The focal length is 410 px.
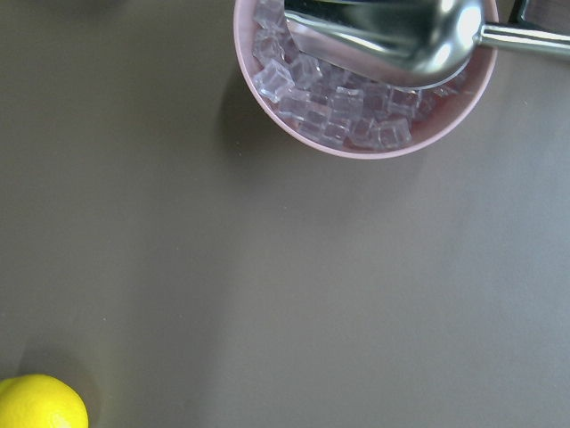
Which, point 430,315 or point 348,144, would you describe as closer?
point 348,144

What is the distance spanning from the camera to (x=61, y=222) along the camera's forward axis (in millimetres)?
390

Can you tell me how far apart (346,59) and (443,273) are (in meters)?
0.222

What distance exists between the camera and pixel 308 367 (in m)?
0.396

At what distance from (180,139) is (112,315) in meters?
0.179

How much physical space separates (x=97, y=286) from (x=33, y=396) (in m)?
0.102

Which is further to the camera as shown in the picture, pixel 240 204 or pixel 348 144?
pixel 240 204

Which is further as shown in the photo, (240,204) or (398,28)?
(240,204)

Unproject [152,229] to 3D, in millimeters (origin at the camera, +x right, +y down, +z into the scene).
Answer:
(-127, 16, 393)

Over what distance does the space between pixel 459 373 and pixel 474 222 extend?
5.80 inches

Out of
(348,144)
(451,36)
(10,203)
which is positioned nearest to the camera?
(451,36)

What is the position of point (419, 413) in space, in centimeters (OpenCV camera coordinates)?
(12.9, 19.4, 39.8)

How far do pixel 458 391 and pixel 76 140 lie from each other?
440 millimetres

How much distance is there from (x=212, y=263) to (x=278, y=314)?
80 mm

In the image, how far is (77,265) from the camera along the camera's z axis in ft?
1.280

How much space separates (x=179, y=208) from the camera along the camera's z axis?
0.394m

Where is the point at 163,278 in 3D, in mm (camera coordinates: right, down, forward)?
(-117, 63, 393)

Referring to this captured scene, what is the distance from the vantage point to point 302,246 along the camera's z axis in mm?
397

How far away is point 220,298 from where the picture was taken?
0.394 meters

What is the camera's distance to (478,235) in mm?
403

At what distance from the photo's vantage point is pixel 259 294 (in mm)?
395

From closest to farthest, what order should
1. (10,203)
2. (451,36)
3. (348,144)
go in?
(451,36)
(348,144)
(10,203)

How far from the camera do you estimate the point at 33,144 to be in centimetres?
39.0
